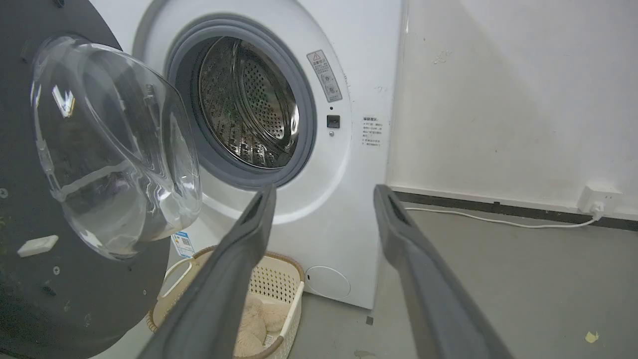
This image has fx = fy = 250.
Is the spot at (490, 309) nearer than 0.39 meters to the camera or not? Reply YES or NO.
NO
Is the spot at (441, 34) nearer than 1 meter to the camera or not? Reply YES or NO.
YES
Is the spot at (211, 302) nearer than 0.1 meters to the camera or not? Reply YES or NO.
YES
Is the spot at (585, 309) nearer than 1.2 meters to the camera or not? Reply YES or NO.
YES
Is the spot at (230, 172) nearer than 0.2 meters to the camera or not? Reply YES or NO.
NO
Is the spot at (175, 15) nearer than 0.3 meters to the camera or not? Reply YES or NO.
NO
